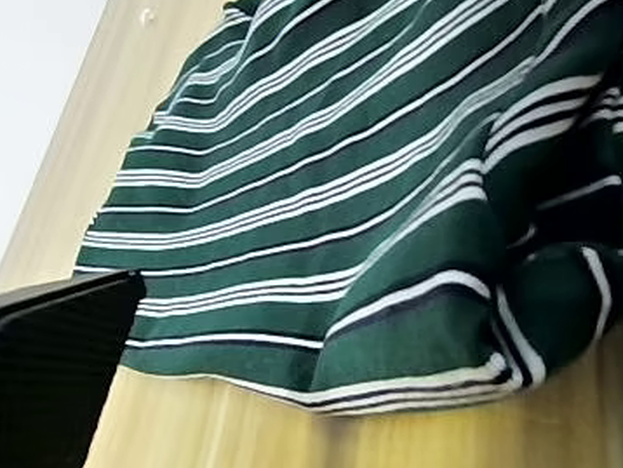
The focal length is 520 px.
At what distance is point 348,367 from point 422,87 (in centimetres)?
9.3

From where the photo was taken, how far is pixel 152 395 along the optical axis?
0.25 metres

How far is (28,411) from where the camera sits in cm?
6.8

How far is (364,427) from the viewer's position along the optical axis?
0.15 m

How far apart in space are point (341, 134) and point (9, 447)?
154 mm

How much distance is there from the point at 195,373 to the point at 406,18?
161 mm

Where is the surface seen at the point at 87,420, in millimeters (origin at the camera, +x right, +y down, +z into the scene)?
(-33, 28, 83)

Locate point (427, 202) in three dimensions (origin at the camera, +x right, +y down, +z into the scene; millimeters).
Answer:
(30, -8, 132)

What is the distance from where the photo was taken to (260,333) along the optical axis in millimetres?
195

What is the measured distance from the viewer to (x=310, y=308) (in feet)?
0.58

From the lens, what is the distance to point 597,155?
0.354ft

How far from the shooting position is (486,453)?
116mm

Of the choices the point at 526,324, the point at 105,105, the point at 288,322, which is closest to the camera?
the point at 526,324

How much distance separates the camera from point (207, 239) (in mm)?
254

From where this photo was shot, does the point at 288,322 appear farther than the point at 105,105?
No

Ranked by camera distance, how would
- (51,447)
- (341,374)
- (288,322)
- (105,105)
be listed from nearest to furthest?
1. (51,447)
2. (341,374)
3. (288,322)
4. (105,105)

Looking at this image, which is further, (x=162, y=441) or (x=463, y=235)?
(x=162, y=441)

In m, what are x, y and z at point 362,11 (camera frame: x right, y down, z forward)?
(0.022, -0.094, 0.222)

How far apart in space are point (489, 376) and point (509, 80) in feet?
0.26

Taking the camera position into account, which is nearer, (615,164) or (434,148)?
(615,164)

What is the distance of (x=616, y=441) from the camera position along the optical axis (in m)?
0.10

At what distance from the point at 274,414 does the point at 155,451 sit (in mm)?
77

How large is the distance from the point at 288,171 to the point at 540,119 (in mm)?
123
